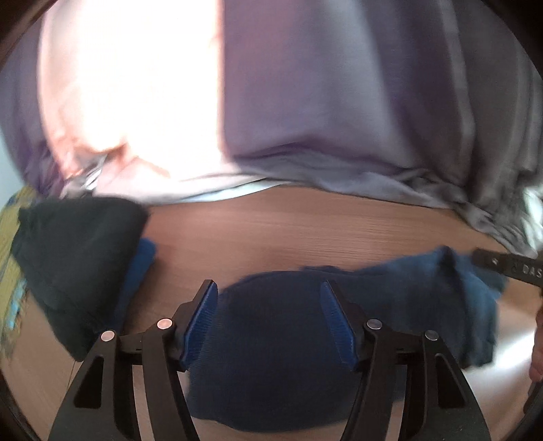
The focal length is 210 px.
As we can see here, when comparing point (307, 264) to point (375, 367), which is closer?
point (375, 367)

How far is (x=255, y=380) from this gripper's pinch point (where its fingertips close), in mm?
88

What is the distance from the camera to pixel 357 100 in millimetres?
220

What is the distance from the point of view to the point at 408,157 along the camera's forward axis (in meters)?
0.32

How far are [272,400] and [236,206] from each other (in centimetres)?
28.2

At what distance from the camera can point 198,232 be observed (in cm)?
29.5

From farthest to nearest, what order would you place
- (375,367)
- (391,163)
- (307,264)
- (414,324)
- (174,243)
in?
1. (391,163)
2. (174,243)
3. (307,264)
4. (414,324)
5. (375,367)

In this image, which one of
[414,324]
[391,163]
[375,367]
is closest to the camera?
[375,367]

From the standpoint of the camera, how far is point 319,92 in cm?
21.9

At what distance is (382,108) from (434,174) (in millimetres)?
206

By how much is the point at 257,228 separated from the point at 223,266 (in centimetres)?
7.8

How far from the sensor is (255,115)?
28.1 cm

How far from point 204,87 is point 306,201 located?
26.0 cm

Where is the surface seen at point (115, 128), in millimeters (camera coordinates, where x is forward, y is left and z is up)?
(262, 282, 180)

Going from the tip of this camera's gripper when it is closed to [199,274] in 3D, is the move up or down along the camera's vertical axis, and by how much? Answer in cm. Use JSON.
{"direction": "down", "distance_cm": 2.3}

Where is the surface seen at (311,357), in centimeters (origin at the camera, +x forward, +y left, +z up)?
(14.4, -3.3, -10.6)

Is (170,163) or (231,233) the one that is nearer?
(231,233)

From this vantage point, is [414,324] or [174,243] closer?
[414,324]

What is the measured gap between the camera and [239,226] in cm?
30.2

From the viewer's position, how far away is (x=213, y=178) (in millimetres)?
358

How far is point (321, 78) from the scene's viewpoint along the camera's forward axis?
203 mm

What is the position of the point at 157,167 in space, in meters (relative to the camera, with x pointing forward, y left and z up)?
(0.350, 0.223, 0.118)

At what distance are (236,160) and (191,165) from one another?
0.09 m

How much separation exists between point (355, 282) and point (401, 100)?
12.16 inches

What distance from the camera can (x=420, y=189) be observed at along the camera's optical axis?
32.2 cm

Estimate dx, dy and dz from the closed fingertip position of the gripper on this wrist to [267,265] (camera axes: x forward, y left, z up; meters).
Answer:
(0.120, 0.005, -0.011)

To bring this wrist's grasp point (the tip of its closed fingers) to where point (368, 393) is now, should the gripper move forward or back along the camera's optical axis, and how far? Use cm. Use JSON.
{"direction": "back", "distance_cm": 8.9}
